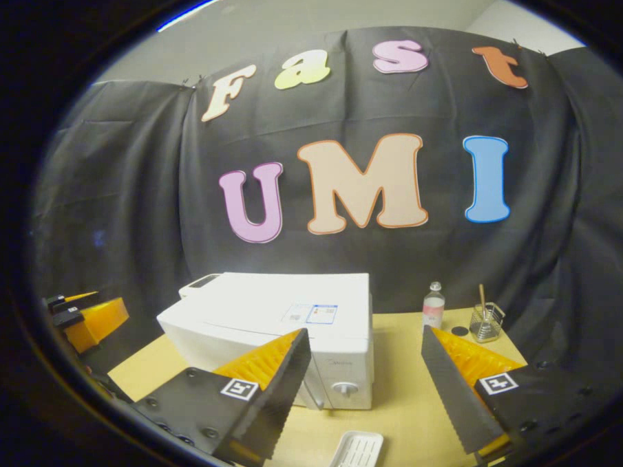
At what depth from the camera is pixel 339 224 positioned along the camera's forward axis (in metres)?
0.652

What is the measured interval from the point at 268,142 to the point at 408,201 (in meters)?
0.489

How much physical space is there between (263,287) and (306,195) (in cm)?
33.4

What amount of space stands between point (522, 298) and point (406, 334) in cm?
49.5

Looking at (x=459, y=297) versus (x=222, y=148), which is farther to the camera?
(x=222, y=148)

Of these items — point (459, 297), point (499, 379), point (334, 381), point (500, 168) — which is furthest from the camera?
point (459, 297)

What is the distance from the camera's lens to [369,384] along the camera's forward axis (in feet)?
0.870

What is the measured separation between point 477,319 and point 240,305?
617 mm

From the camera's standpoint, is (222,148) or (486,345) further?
(222,148)

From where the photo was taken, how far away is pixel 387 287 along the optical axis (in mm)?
655

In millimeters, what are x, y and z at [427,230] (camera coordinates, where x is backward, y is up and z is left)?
(-576, 13, -329)

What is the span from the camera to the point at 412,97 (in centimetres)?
48.8

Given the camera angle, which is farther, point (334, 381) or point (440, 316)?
point (440, 316)

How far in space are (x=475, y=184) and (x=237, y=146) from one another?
0.780m

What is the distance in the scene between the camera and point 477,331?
0.430m

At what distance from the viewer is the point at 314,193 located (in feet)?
2.142

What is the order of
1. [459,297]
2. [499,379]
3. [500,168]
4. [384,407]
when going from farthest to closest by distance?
[459,297] → [500,168] → [384,407] → [499,379]

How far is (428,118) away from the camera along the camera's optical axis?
489mm

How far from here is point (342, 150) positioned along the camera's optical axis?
590mm

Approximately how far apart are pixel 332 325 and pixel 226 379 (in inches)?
10.50

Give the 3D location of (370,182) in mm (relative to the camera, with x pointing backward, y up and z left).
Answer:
(-590, 163, -158)

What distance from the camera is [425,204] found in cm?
55.9

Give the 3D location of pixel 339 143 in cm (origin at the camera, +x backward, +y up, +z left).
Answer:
(-58.9, 29.4, -6.9)
